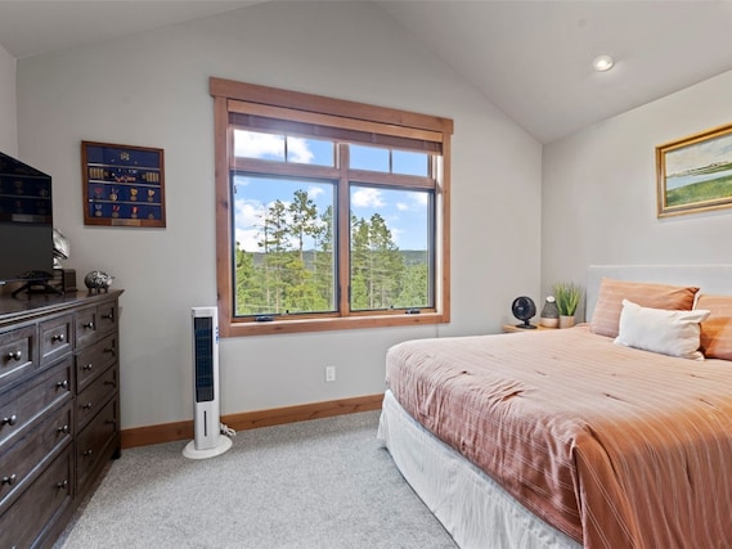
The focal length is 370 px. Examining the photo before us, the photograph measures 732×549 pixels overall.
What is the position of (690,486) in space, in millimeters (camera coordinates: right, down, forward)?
(966, 632, 1046)

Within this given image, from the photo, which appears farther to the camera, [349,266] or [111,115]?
[349,266]

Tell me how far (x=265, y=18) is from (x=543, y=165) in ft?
9.54

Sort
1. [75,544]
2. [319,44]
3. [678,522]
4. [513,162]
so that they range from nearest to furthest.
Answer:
[678,522]
[75,544]
[319,44]
[513,162]

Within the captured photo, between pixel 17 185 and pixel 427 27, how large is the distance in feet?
10.0

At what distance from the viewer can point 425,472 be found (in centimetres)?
183

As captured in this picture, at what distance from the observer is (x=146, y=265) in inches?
101

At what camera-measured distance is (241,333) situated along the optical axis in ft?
9.16

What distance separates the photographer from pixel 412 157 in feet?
11.2

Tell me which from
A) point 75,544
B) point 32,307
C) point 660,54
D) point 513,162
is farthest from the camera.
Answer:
point 513,162

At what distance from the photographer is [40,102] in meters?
2.37

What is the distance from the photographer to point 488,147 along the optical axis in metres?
3.57

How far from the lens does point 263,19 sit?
111 inches

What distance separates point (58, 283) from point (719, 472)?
10.3 ft

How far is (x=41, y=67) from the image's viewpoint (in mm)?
2379

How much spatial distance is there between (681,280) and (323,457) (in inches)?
108

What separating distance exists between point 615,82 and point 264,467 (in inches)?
146

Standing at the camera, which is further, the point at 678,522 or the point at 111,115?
the point at 111,115

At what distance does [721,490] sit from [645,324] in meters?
1.26

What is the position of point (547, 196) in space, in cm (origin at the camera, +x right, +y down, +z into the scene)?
(189, -81, 372)

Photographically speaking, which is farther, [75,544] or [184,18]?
[184,18]

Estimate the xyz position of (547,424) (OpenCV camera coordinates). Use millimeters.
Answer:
(576, 476, 1131)

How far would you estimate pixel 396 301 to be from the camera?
3.46 metres
